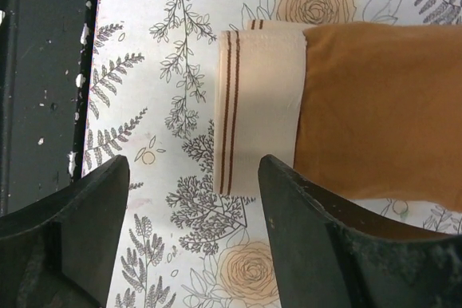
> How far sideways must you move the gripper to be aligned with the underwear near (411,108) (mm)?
97 to the right
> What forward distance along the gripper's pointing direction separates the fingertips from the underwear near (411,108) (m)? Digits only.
0.020
